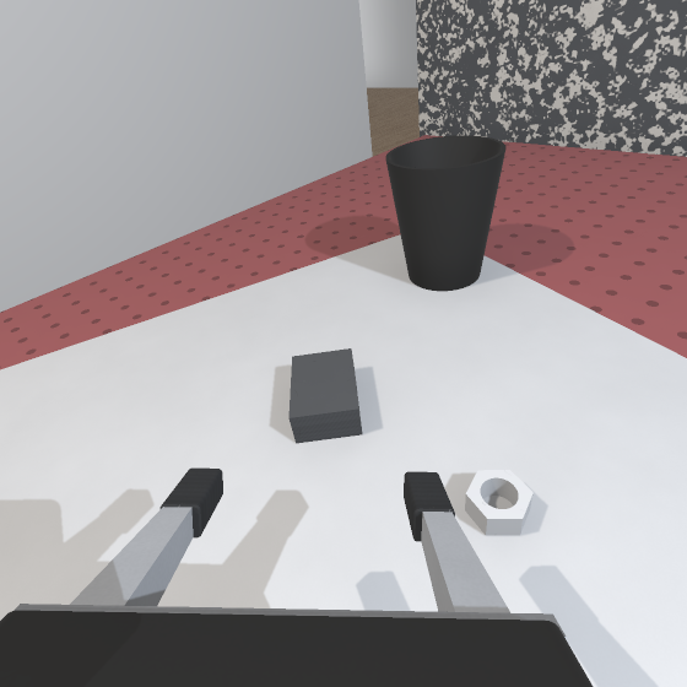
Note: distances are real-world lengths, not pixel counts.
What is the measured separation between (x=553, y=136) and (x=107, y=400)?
2.171 feet

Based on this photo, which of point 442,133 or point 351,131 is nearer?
point 442,133

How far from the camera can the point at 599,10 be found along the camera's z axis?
21.48 inches

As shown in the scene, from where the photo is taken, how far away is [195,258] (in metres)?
0.500

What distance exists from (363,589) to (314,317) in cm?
22.0

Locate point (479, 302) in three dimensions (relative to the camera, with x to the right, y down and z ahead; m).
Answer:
(0.106, -0.032, 0.358)

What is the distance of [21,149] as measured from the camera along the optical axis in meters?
0.540

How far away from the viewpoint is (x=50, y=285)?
2.009ft

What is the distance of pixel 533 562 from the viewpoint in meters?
0.194

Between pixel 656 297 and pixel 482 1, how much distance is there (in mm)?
530

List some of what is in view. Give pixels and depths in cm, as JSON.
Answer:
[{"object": "nut", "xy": [504, 490], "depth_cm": 21.7}, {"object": "cup", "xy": [445, 206], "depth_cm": 32.6}, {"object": "block", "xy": [324, 396], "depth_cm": 26.3}]

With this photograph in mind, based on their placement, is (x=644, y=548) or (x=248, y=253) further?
(x=248, y=253)

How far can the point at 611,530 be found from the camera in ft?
0.660

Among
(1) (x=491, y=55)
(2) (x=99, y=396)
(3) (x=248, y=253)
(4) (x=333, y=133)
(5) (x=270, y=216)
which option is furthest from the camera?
(4) (x=333, y=133)

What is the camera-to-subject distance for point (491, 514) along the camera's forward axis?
20.0 cm

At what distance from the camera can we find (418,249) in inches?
14.19

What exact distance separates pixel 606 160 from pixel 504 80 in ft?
0.642

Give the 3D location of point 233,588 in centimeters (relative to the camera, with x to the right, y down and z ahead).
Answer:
(-4.8, 10.8, 20.2)
